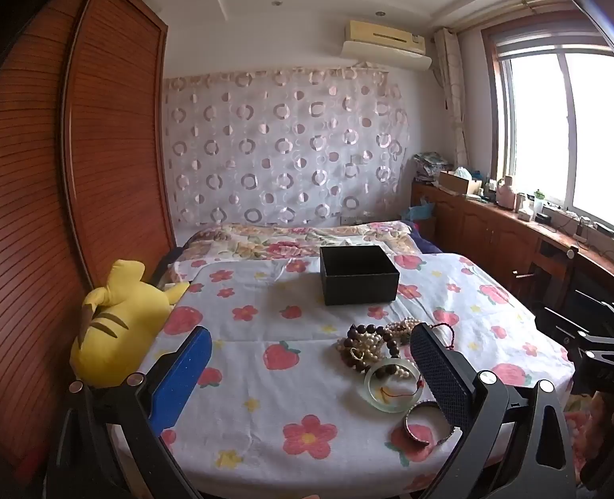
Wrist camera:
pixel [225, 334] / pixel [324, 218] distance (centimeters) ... 206
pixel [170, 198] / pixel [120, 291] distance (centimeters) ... 183
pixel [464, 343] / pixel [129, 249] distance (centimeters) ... 115
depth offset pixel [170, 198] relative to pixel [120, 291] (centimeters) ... 153
